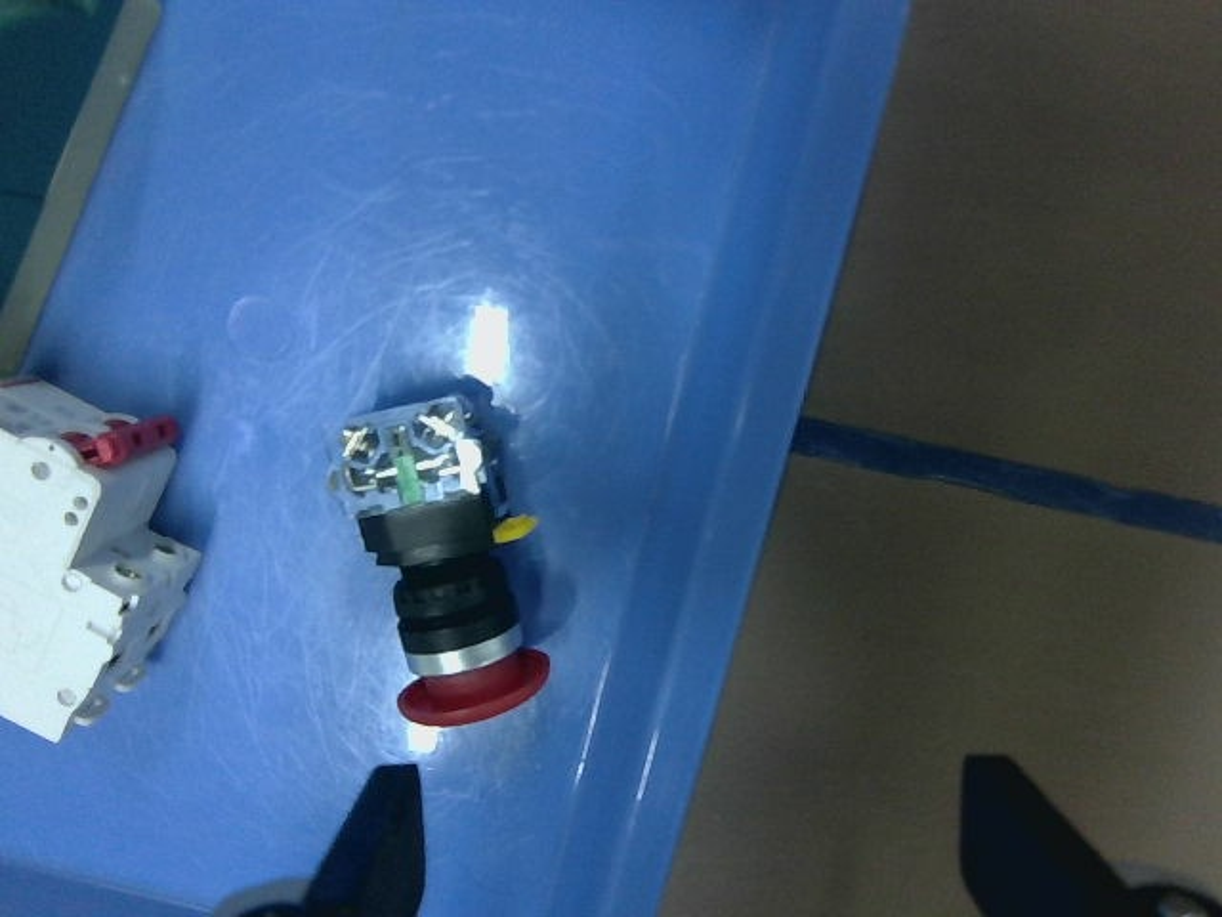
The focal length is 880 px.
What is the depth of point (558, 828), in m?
0.247
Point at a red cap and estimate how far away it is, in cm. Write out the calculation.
Location: (472, 696)
Edge pixels: (401, 712), (549, 672)
Size in pixels = √((549 − 401)² + (712 − 672)²) = 153 px
True size ≈ 3.5 cm
Depth = focal length × true size ÷ size in pixels = 880 × 3.5 ÷ 153 = 20.1 cm
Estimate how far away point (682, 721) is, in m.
0.217
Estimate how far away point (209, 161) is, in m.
0.212
